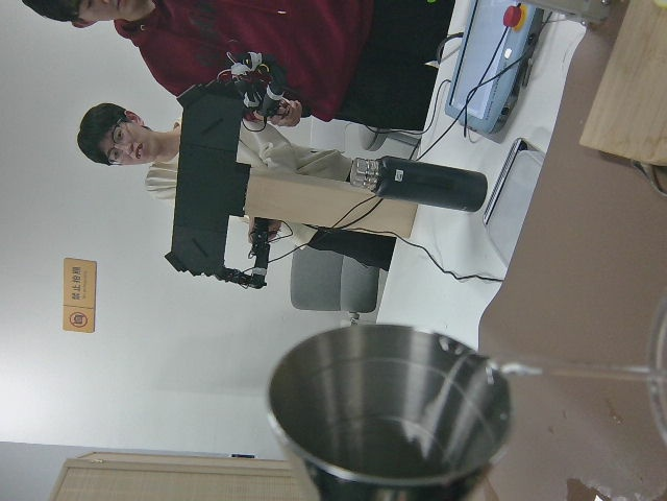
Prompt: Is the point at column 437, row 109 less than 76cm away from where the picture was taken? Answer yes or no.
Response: no

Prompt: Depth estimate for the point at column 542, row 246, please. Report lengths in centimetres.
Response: 48cm

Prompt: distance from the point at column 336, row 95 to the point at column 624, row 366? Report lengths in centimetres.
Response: 116cm

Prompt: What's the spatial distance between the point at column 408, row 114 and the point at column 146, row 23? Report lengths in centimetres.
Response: 77cm

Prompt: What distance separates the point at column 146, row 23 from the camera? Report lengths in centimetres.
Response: 134cm

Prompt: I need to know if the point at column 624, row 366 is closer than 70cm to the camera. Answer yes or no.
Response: yes

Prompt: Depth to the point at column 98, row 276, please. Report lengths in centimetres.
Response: 241cm

